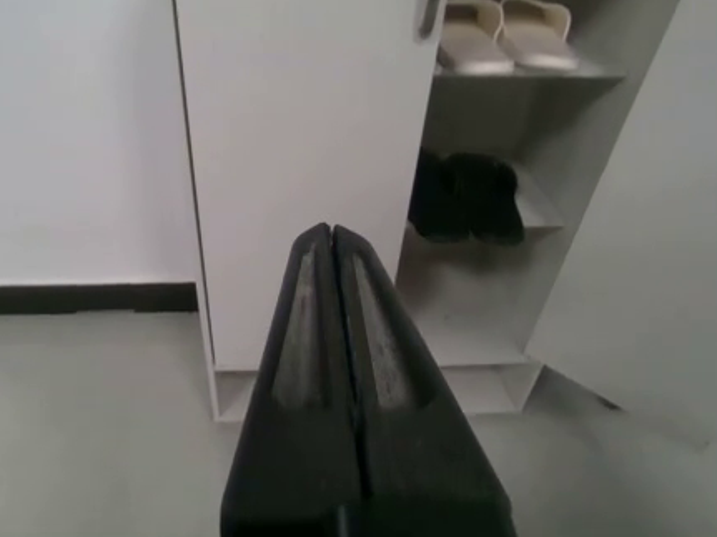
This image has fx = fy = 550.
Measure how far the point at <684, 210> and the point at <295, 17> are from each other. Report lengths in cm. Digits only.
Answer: 46.7
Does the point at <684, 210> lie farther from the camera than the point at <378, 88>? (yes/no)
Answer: yes
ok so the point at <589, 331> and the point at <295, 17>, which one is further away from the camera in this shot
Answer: point at <589, 331>
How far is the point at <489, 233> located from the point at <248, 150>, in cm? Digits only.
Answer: 31.9
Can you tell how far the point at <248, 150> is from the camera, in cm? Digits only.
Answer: 56.9
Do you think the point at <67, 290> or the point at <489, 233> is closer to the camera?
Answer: point at <489, 233>
